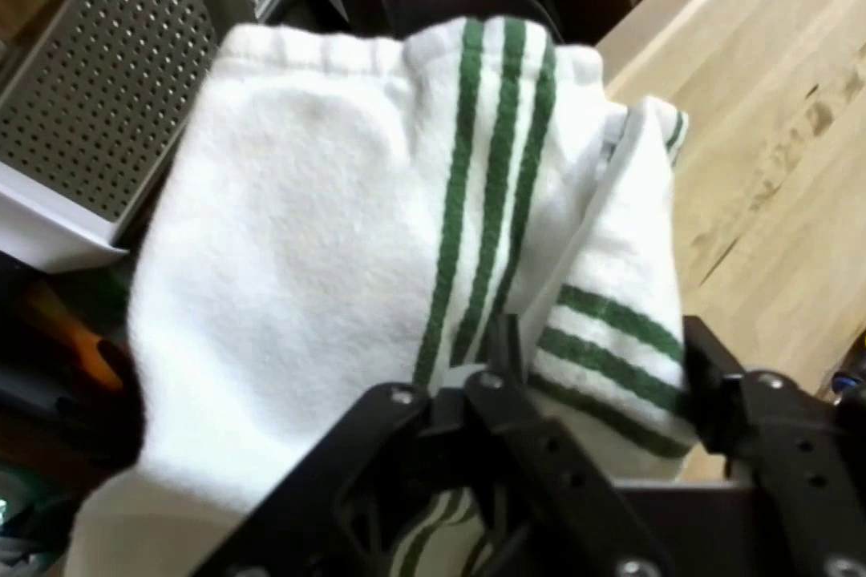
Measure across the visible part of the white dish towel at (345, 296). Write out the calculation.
Real span ≈ 13.3 cm
Endpoints: (132, 302), (677, 288)
Span in pixels = √((677 - 132)² + (302 - 288)²) = 545 px
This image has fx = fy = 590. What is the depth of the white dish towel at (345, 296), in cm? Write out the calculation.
Distance from the camera = focal length × real span / span in pixels = 590 × 13.3 / 545 = 14.4 cm
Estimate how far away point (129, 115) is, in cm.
22.6
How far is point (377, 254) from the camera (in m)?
0.16
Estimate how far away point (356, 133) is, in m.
0.16
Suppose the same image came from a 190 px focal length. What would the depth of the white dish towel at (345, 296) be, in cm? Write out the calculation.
Distance from the camera = focal length × real span / span in pixels = 190 × 13.3 / 545 = 4.6 cm
